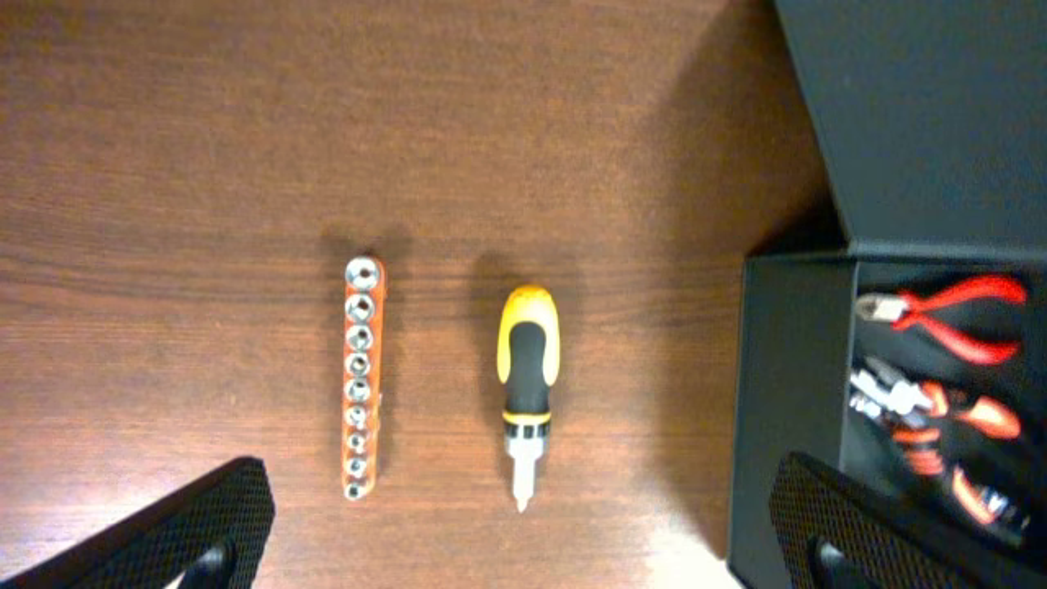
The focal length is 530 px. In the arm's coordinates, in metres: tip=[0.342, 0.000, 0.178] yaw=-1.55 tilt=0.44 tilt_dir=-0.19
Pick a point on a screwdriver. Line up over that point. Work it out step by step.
Screwdriver: at (529, 332)
Spot straight below the gripper: (487, 350)
Error right in the picture ≈ 0.019 m
Error up in the picture ≈ 0.013 m
Picture right, in the arm's axes = (cos(yaw), sin(yaw)) = (cos(-1.55), sin(-1.55)) = (0.021, -1.000)
Picture up, in the arm's axes = (-sin(yaw), cos(yaw)) = (1.000, 0.021)
Move = error right · picture right + error up · picture up = 0.019 · (0.021, -1.000) + 0.013 · (1.000, 0.021) = (0.013, -0.019) m
Target = tip + move = (0.342, 0.000) + (0.013, -0.019) = (0.355, -0.019) m
Distance to move = √(0.013² + (-0.019)²) = 0.023 m
Lined up already (within 0.02 m)? 0.023 ≥ 0.02, so no
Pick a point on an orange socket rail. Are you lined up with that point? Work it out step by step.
Orange socket rail: at (365, 270)
Spot straight below the gripper: (487, 350)
Error right in the picture ≈ -0.060 m
Error up in the picture ≈ 0.041 m
Picture right, in the arm's axes = (cos(yaw), sin(yaw)) = (cos(-1.55), sin(-1.55)) = (0.021, -1.000)
Picture up, in the arm's axes = (-sin(yaw), cos(yaw)) = (1.000, 0.021)
Move = error right · picture right + error up · picture up = -0.060 · (0.021, -1.000) + 0.041 · (1.000, 0.021) = (0.040, 0.061) m
Target = tip + move = (0.342, 0.000) + (0.040, 0.061) = (0.382, 0.061) m
Distance to move = √(0.040² + 0.061²) = 0.073 m
Lined up (within 0.02 m)? 0.073 ≥ 0.02, so no
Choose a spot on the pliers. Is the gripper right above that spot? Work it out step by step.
Pliers: at (900, 308)
Spot straight below the gripper: (487, 350)
Error right in the picture ≈ 0.234 m
Error up in the picture ≈ 0.025 m
Picture right, in the arm's axes = (cos(yaw), sin(yaw)) = (cos(-1.55), sin(-1.55)) = (0.021, -1.000)
Picture up, in the arm's axes = (-sin(yaw), cos(yaw)) = (1.000, 0.021)
Move = error right · picture right + error up · picture up = 0.234 · (0.021, -1.000) + 0.025 · (1.000, 0.021) = (0.030, -0.233) m
Target = tip + move = (0.342, 0.000) + (0.030, -0.233) = (0.372, -0.233) m
Distance to move = √(0.030² + (-0.233)²) = 0.235 m
Lined up (within 0.02 m)? 0.235 ≥ 0.02, so no
